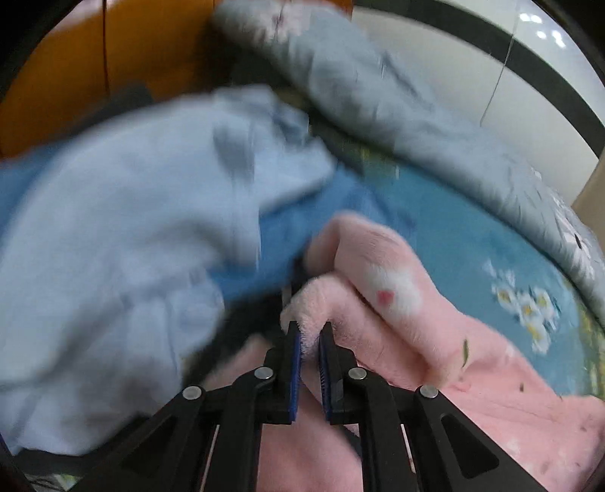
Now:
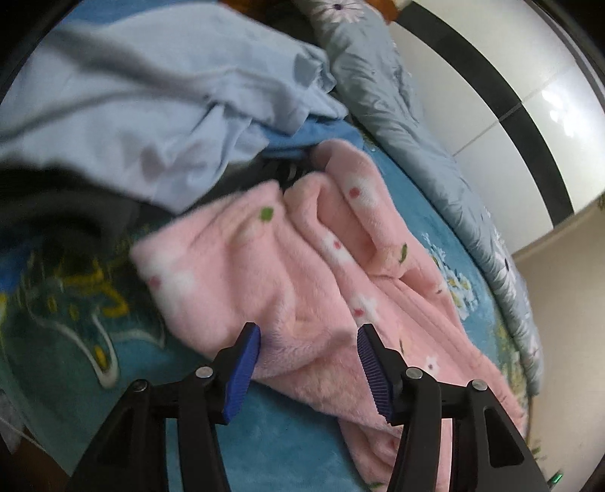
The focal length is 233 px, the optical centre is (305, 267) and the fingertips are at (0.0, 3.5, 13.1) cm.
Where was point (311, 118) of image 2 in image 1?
[285, 208]
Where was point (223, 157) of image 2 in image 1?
[173, 354]
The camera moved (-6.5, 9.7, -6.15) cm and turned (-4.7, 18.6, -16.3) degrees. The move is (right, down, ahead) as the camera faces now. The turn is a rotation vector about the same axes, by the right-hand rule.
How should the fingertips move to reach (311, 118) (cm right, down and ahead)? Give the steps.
In image 1: (285, 208)
Lens distortion: large, but it has little effect on this depth
With the camera's turn undone = (285, 208) rotated by (4.7, -18.6, 16.3) degrees = (226, 167)
Disparity in x = 226 − 311 = -85 px
Pixels from centre = 226 − 305 = -79 px
Depth = (focal length × move right − pixels from centre × move ahead) / disparity = (233 × (-6.5) − (-79) × (-6.15)) / (-85) = (-1514.5 − 485.85) / (-85) = -2000.35 / (-85) = 23.5 cm
Right of the camera ≈ 0.6 cm
Down from the camera ≈ -17.6 cm
Offset = (right, down, depth) − fingertips = (0.6, -17.6, 23.5) − (0.0, 3.5, 13.1) = (0.6, -21.1, 10.4) cm
Is that point where the fingertips would close? no
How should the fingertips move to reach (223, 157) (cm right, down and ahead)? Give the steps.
In image 1: (173, 354)
Lens distortion: too large to triangulate
Estimated depth ≈ 14.8 cm
Right of the camera ≈ -6.0 cm
Down from the camera ≈ -7.9 cm
Offset = (right, down, depth) − fingertips = (-6.0, -7.9, 14.8) − (0.0, 3.5, 13.1) = (-6.0, -11.4, 1.7) cm
Is that point where the fingertips would close? no
